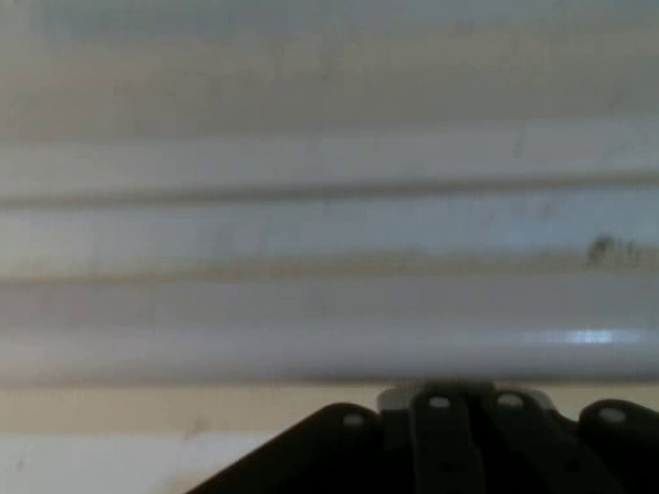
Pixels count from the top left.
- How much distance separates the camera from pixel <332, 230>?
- ~28 cm
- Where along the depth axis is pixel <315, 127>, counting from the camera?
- ~28 cm
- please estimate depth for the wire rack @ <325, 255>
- Wire rack not found
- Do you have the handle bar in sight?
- Yes
